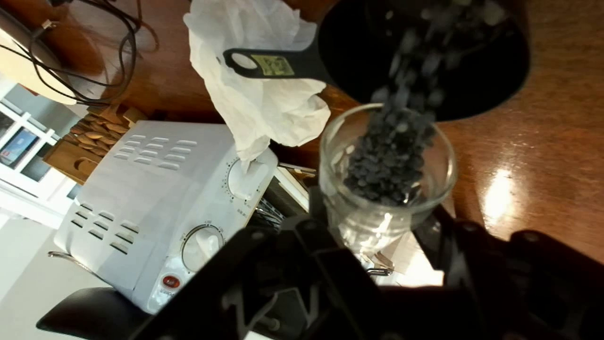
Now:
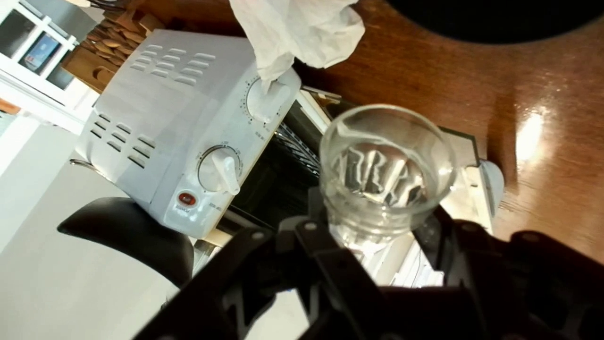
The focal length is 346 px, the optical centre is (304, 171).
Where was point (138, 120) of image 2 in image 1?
[120, 207]
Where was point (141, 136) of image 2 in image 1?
[124, 222]
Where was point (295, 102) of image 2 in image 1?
[273, 178]
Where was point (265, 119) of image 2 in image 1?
[246, 196]
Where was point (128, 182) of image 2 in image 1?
[109, 270]
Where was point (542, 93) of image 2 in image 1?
[488, 156]
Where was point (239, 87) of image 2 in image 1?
[220, 168]
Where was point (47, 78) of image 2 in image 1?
[21, 171]
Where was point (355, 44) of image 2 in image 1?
[323, 124]
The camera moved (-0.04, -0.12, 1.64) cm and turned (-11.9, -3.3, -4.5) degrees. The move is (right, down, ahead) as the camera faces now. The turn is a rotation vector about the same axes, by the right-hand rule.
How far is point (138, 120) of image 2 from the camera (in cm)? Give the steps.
Match in image 1: (120, 207)
Lens distortion: small
Without the rotation = (120, 207) rotated by (11.9, 3.3, 4.5) degrees = (145, 121)
Shift in x = 145 - 138 = 7 px, too small to triangulate
Estimated depth ~ 32.7 cm
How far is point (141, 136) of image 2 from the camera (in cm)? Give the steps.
Match in image 1: (124, 222)
Lens distortion: small
Without the rotation = (124, 222) rotated by (11.9, 3.3, 4.5) degrees = (149, 136)
Shift in x = 149 - 141 = 8 px, too small to triangulate
Estimated depth ~ 31.4 cm
